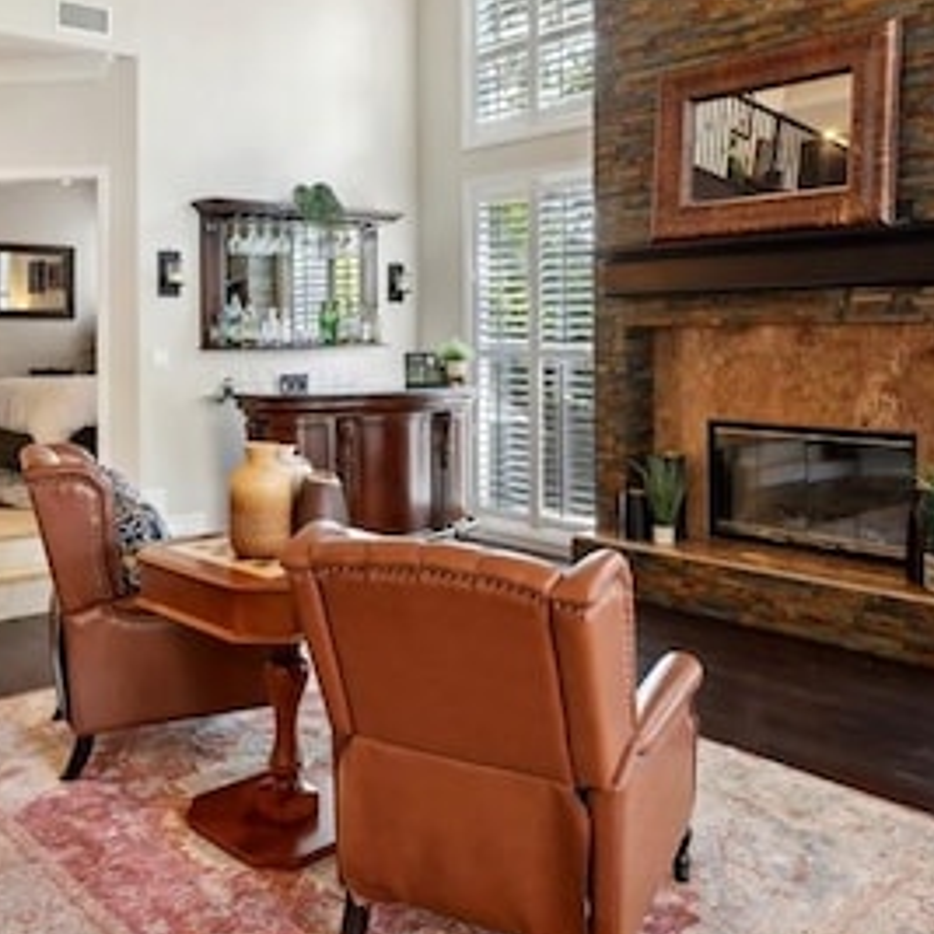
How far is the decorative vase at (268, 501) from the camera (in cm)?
337.1
